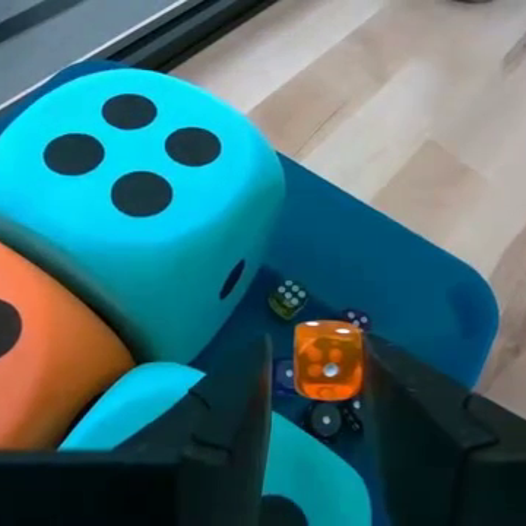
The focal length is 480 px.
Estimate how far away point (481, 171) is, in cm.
27.8
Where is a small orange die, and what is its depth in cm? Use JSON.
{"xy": [328, 360], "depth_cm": 10.7}
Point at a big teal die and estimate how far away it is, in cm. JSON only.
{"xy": [132, 197], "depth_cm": 13.6}
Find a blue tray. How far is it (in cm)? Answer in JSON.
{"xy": [431, 285], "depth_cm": 17.8}
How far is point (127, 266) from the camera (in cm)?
13.0
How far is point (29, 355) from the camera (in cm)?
11.7
